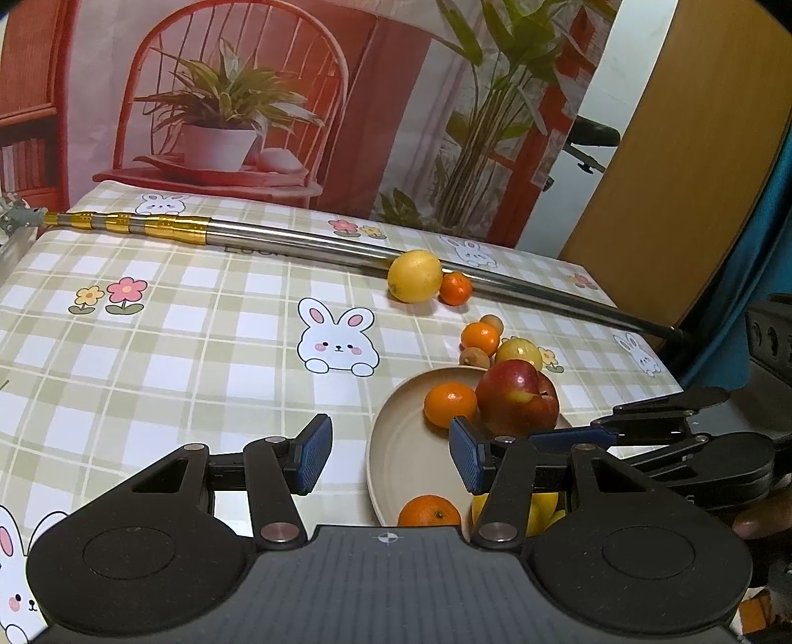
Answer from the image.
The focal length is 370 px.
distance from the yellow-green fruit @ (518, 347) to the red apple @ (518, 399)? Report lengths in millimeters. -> 97
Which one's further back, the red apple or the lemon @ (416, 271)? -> lemon
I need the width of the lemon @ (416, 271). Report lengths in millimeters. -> 54
